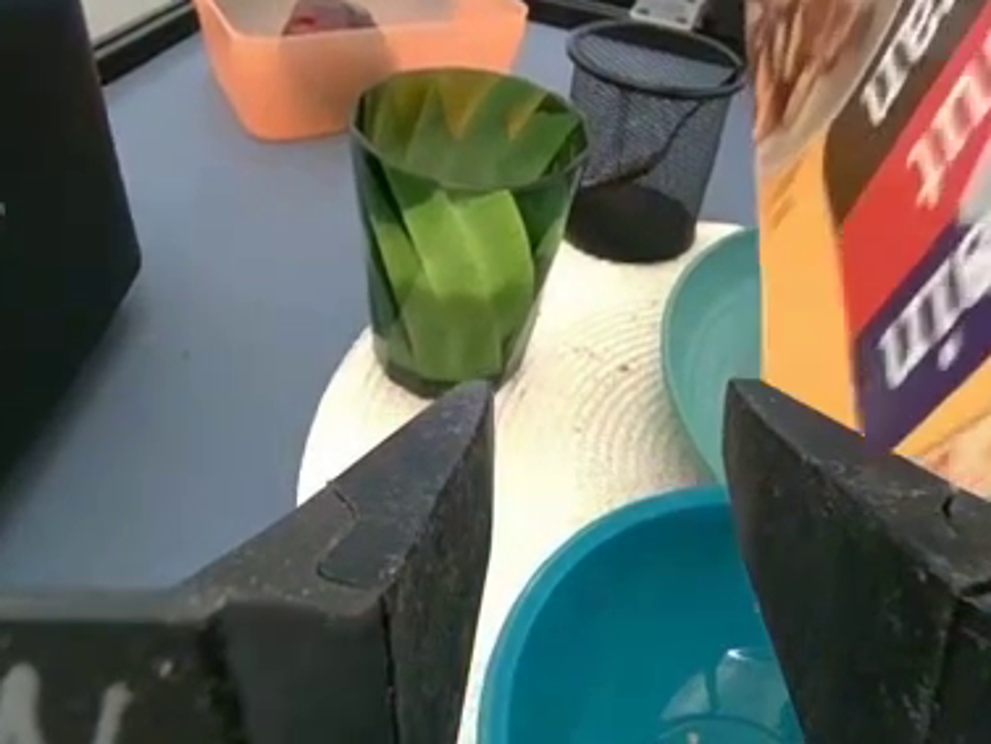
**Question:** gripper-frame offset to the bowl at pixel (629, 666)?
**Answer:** 1.7 cm to the right, 13.7 cm down and 10.1 cm forward to reach the bowl at pixel (629, 666).

